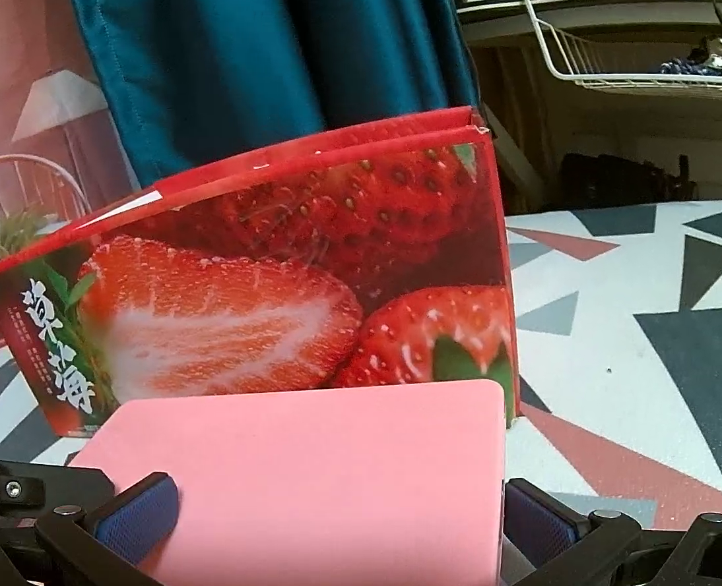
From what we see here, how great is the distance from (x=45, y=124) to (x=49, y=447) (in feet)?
2.836

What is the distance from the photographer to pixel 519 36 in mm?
575

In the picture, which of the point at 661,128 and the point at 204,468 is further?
the point at 661,128

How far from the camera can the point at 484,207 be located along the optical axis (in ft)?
0.560

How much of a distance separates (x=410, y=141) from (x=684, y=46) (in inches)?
22.65

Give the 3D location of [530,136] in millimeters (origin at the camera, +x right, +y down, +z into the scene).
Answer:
(352, -335, 953)

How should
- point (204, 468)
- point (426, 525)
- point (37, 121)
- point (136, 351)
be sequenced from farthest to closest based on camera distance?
point (37, 121)
point (136, 351)
point (204, 468)
point (426, 525)

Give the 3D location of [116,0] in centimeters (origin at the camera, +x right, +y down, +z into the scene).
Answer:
(-27.5, -35.7, 45.1)

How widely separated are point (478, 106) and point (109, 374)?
508 millimetres

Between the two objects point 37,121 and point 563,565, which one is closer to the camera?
point 563,565

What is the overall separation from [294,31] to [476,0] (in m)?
0.217

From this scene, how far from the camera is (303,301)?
0.661 feet

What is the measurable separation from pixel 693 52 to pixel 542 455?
21.95 inches

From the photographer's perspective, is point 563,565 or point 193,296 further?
point 193,296

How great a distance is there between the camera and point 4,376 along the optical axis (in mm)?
439

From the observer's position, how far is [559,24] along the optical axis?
0.491m

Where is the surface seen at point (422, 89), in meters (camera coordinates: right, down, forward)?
(0.070, -0.234, 0.527)

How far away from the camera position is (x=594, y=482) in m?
0.164

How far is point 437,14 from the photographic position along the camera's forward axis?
51.4cm

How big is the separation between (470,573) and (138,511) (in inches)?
3.15

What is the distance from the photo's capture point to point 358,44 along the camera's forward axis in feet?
1.614

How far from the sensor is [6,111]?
78.1cm

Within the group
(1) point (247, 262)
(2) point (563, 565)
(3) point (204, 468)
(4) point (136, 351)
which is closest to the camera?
(2) point (563, 565)
